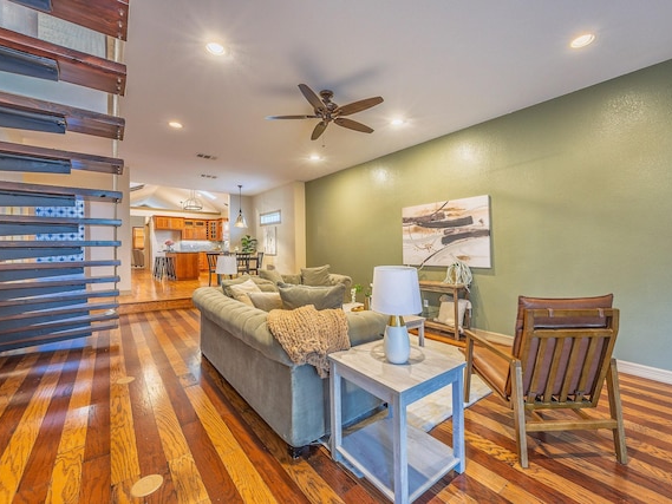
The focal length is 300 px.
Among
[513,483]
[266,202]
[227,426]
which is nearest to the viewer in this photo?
[513,483]

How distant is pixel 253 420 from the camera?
6.89 ft

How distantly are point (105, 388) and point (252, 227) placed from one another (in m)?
6.76

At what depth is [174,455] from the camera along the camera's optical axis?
174 cm

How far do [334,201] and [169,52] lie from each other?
4030mm

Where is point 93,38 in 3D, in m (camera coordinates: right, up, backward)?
(-2.07, 1.82, -2.53)

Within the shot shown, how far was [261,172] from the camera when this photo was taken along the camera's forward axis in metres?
6.20

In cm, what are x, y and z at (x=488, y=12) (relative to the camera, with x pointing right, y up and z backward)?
(104, 164, -203)

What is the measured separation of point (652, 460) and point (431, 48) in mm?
3071

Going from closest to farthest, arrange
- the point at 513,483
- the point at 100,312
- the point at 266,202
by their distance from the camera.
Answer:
the point at 513,483 < the point at 100,312 < the point at 266,202

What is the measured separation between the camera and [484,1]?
1.94m

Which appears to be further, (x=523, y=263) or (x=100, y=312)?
(x=100, y=312)

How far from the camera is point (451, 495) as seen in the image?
4.77ft

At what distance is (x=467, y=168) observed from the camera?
12.9 ft

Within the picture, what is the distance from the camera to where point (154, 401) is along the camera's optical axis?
235 cm

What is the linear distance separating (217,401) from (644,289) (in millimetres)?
3852

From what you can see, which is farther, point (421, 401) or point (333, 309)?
point (421, 401)

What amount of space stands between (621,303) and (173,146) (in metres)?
5.94

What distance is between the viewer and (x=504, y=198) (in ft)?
11.7

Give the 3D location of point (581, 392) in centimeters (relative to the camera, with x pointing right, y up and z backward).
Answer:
(144, -82, -174)

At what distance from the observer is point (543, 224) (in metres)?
3.28

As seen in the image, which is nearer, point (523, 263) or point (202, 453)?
point (202, 453)

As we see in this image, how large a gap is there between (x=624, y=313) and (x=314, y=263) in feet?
17.0
